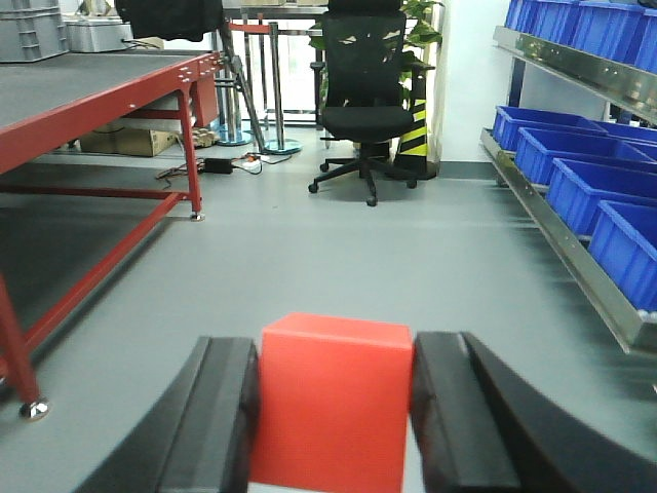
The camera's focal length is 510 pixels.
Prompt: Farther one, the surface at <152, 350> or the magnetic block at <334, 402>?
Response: surface at <152, 350>

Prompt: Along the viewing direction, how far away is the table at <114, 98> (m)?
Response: 1.77

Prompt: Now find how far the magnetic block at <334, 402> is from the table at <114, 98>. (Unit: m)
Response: 1.89

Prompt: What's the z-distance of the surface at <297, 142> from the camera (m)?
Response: 3.76

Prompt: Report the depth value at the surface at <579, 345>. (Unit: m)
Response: 1.70

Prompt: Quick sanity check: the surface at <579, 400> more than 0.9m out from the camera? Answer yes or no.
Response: yes

